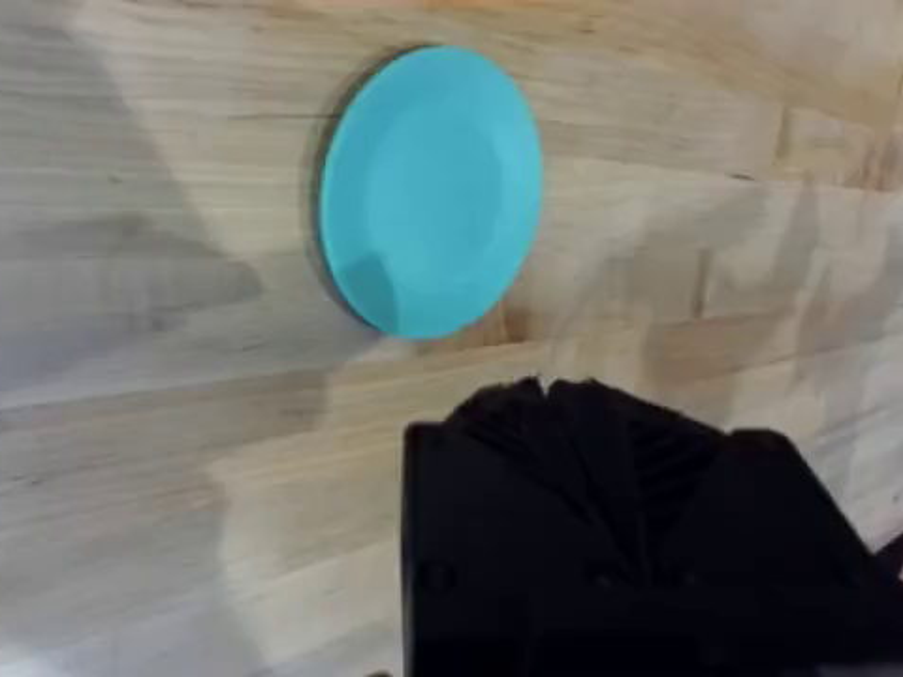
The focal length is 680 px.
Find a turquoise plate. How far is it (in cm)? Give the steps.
Pixel: (433, 170)
Edges: (429, 47), (429, 337)
Size in the image = 337 - 47 = 290 px
Physical size: about 11.3 cm
Depth = focal length * physical size / size in the image = 680 * 11.3 / 290 = 26.5 cm
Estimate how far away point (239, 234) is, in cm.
23.6
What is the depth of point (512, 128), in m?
0.288
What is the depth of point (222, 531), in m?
0.267
